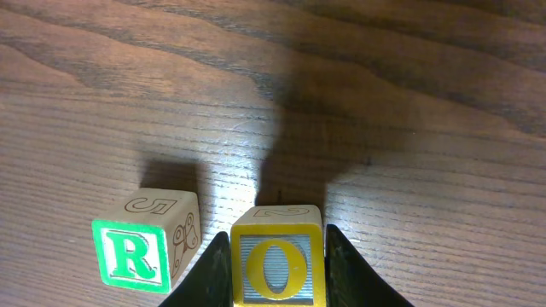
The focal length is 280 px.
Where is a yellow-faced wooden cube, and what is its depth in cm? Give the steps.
Pixel: (277, 246)
Endpoints: (232, 258), (323, 255)
Size in the image = √((323 - 232)² + (258 - 255)²) = 91 px
Real size ≈ 2.8 cm
Depth = focal length · real size / size in the image = 280 · 2.8 / 91 = 8.6 cm
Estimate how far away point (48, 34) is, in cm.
11.7
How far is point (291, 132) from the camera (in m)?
0.112
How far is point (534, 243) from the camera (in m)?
0.108
